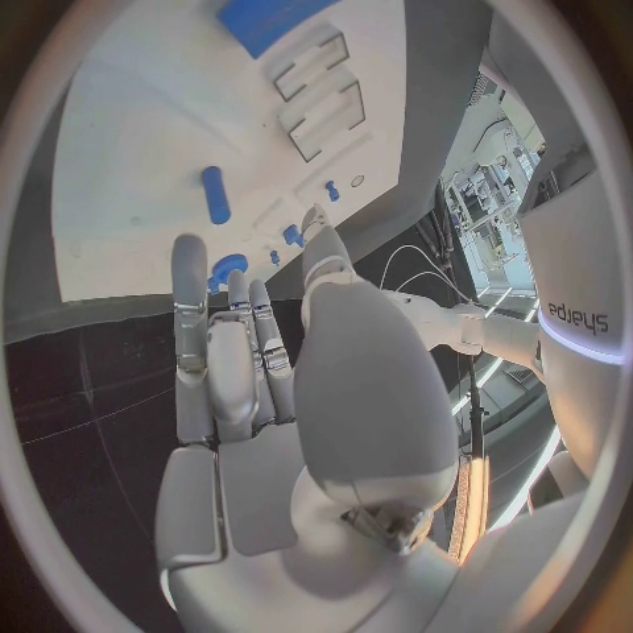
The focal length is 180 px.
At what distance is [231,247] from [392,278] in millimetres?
635

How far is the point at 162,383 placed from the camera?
560 millimetres

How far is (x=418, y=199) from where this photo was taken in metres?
0.40

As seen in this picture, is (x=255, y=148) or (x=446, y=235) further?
(x=446, y=235)

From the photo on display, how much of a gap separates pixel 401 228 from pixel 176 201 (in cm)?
66.4

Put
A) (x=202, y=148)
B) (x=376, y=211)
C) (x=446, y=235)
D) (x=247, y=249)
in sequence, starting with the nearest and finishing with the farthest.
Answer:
(x=202, y=148)
(x=247, y=249)
(x=376, y=211)
(x=446, y=235)

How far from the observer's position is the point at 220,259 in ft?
0.82

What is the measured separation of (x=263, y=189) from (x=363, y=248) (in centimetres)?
47.8

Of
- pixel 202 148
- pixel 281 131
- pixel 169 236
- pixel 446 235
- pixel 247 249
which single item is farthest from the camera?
pixel 446 235

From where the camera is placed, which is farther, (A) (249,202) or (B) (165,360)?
(B) (165,360)

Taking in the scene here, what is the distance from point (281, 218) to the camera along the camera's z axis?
9.28 inches

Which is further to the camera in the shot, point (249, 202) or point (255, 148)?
point (249, 202)

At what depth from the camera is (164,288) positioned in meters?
0.22

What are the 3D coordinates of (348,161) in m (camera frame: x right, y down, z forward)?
(0.048, -0.154, 0.187)

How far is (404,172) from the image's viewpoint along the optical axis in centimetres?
25.6

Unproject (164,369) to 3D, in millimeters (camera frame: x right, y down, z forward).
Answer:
(-603, 179, 580)

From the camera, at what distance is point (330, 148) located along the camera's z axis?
0.16 meters

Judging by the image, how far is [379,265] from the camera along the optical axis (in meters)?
0.69

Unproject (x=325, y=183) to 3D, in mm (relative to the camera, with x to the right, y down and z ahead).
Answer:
(20, -138, 207)

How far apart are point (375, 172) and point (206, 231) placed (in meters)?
0.25

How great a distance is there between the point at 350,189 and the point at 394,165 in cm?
8.7

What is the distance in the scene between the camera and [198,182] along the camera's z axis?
125mm

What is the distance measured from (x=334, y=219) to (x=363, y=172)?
0.10 metres
